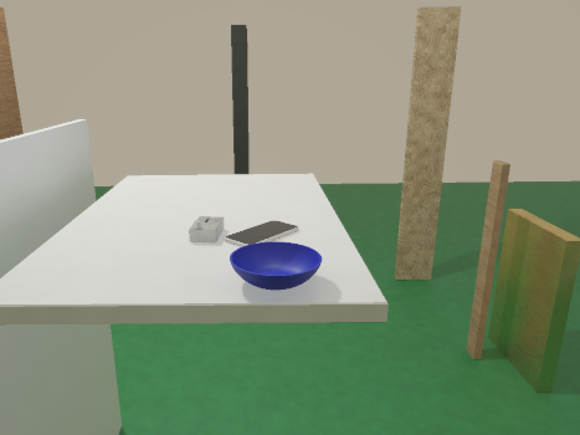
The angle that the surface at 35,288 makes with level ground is 0 degrees.
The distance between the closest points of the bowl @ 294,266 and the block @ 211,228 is 5.1 inches.
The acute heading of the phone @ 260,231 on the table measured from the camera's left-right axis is 51 degrees.
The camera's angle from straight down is 73 degrees.
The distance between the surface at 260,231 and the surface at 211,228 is 3.7 inches.
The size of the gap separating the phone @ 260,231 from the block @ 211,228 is 0.5 inches.
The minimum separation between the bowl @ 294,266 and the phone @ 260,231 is 3.1 inches.
